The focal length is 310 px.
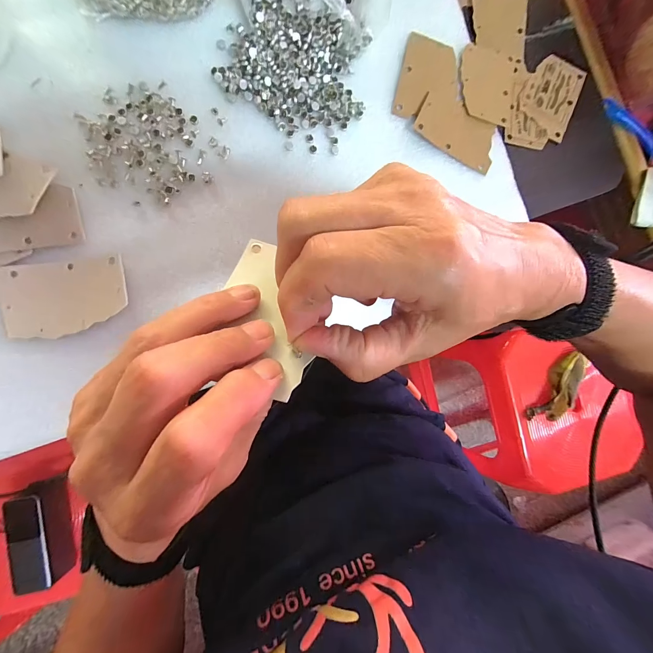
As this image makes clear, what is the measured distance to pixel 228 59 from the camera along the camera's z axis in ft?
0.855

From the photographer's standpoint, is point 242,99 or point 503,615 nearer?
point 503,615

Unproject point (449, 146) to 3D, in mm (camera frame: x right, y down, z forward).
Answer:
(110, -161, 280)

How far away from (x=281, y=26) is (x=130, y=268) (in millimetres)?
235

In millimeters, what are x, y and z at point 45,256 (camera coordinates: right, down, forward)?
(-212, -53, 237)

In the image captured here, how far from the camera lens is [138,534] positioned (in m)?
0.109

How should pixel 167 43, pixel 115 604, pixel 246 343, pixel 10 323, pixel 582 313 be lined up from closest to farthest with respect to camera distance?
pixel 246 343 < pixel 582 313 < pixel 115 604 < pixel 10 323 < pixel 167 43

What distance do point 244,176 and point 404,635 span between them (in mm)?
306

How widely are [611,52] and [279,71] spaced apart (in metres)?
0.395

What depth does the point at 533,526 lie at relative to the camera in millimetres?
1060

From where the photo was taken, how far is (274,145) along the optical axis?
26.3 centimetres

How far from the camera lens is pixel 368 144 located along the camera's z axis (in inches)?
10.72

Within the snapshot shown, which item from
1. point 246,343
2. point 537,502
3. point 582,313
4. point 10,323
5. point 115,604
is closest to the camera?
point 246,343

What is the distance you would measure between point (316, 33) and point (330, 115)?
0.225ft

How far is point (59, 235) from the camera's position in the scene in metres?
0.239

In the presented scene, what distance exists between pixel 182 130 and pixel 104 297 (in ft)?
0.479

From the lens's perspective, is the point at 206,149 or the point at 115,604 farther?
the point at 206,149

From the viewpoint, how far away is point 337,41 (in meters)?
0.266

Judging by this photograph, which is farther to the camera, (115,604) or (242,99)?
(242,99)

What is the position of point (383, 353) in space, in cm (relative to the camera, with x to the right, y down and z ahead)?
(2.3, 1.1, 12.8)

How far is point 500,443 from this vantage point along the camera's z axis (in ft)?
2.072

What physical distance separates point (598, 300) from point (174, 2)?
364 millimetres

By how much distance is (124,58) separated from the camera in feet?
0.820
